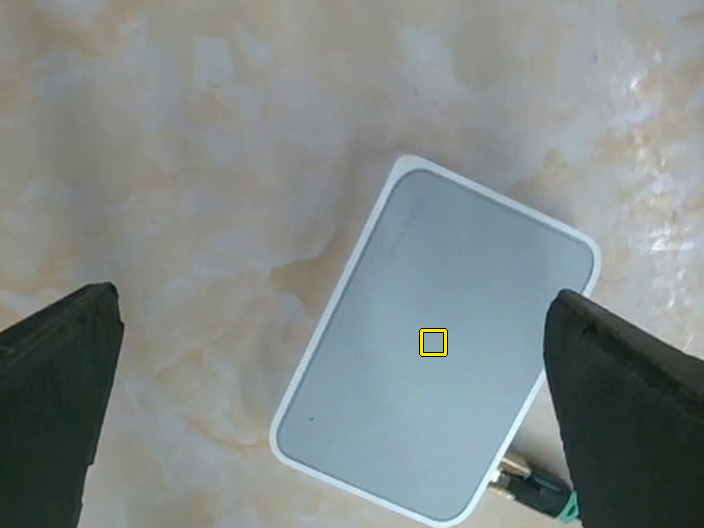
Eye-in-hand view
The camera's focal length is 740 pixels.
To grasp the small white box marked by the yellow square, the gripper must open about 7 cm.
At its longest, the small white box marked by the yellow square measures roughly 10 cm.
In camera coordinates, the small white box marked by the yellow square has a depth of 22 cm.
